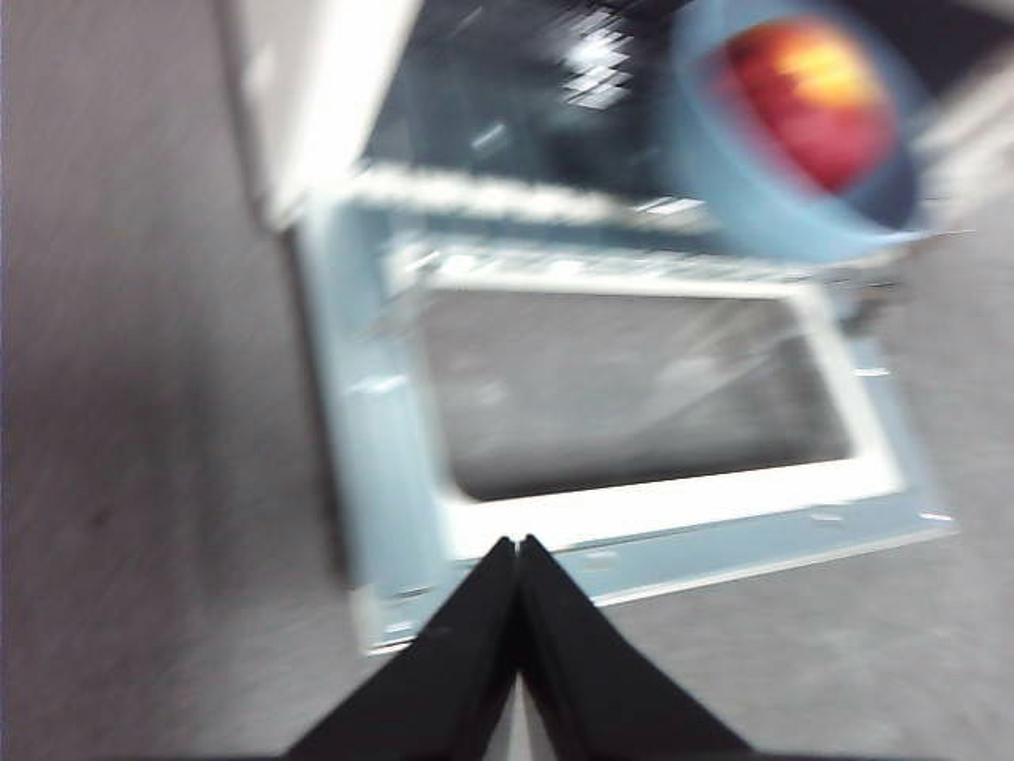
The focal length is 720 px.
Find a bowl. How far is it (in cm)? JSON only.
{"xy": [705, 176], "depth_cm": 32.6}
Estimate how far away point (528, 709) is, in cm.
10.5
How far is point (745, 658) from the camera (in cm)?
32.2
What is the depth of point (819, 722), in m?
0.326
